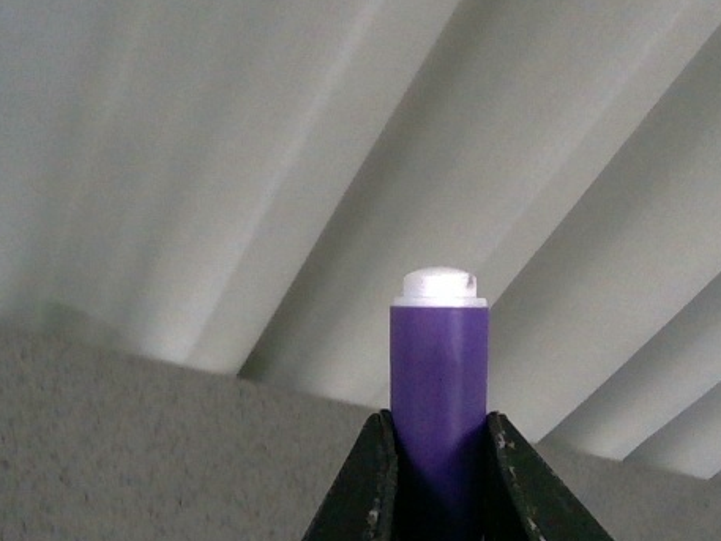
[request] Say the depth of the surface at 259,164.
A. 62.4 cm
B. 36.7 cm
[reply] B
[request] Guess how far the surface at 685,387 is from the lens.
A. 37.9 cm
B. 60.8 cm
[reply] B
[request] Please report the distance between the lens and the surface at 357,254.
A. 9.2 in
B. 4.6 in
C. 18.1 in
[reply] C
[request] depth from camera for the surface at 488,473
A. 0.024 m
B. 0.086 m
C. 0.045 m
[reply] B
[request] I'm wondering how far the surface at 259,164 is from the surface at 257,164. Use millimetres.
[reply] 1 mm
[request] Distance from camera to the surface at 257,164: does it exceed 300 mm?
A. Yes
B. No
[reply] A
